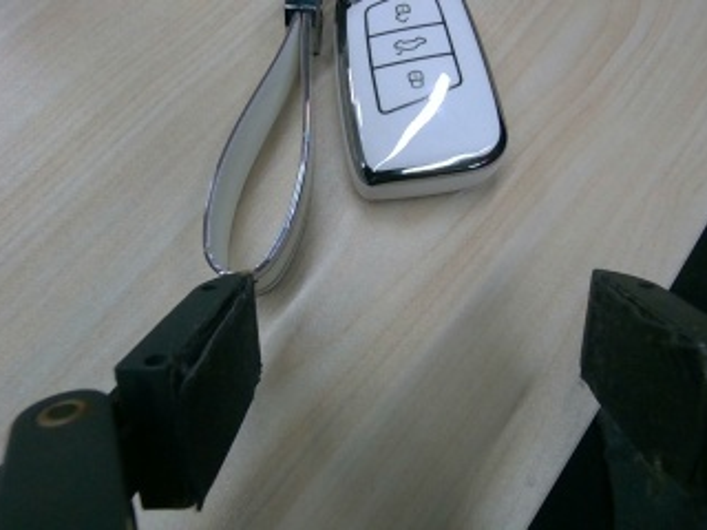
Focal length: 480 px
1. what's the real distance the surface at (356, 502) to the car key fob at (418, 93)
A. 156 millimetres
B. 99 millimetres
B
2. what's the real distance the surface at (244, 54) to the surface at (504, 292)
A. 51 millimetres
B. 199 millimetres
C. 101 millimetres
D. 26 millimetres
C
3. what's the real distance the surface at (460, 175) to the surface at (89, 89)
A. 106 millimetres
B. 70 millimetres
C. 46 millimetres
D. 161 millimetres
A
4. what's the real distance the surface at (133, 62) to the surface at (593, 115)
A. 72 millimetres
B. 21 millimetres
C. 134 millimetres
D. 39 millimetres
C
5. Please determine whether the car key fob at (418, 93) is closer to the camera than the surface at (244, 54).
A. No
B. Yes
B
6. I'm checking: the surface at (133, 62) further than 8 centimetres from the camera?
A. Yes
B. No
A
